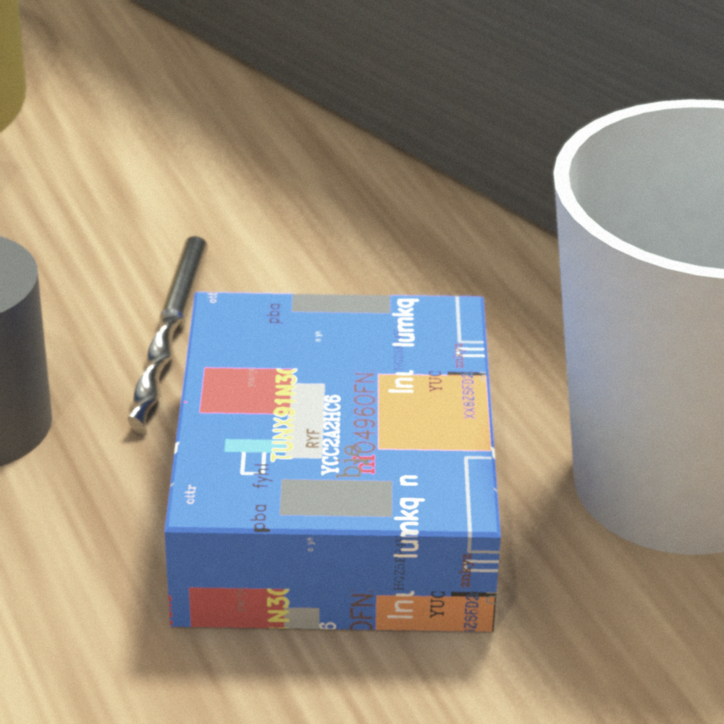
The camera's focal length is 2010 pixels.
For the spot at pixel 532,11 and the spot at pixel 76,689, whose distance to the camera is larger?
The spot at pixel 532,11.
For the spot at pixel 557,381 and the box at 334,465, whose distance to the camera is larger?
The spot at pixel 557,381.
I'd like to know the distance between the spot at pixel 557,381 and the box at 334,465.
9.2 centimetres.
